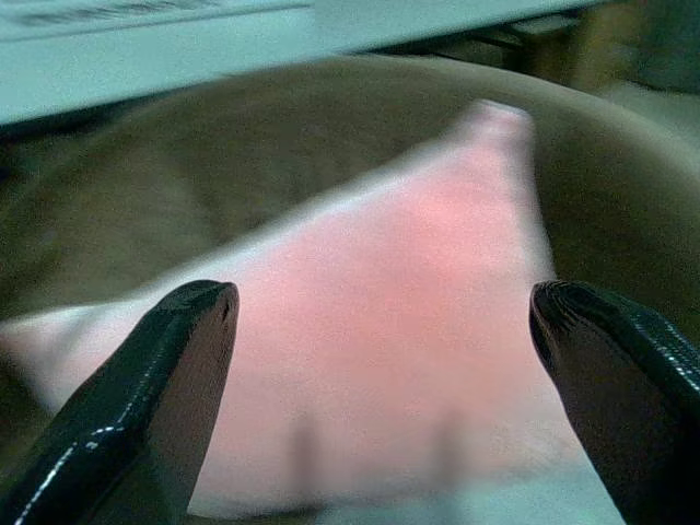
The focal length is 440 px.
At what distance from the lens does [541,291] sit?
0.317 feet

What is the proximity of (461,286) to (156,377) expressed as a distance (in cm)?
22.6

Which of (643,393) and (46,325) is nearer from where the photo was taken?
(643,393)

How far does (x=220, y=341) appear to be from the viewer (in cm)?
9.2

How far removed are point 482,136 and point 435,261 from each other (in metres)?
0.08

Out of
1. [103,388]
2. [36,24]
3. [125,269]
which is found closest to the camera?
[103,388]

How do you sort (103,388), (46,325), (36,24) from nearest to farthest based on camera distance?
(103,388), (46,325), (36,24)

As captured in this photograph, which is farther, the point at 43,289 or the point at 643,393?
the point at 43,289

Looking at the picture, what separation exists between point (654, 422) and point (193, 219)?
1.536ft

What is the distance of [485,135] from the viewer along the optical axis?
0.873 feet

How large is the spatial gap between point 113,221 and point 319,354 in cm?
27.6

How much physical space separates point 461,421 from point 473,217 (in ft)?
0.43

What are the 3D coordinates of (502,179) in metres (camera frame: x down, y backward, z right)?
(-0.049, -0.269, 0.094)

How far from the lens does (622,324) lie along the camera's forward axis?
0.07 meters

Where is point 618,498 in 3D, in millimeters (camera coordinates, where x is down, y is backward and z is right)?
(41, -75, 46)

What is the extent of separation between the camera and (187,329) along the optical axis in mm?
72

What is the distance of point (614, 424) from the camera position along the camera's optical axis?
74 millimetres

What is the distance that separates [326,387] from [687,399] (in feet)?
0.79

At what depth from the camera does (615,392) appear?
73mm

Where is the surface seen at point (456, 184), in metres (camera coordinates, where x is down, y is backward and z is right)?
(-0.046, -0.267, 0.066)

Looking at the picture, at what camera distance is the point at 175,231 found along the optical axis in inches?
18.26

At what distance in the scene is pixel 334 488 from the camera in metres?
0.31

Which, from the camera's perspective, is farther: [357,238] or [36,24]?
[36,24]
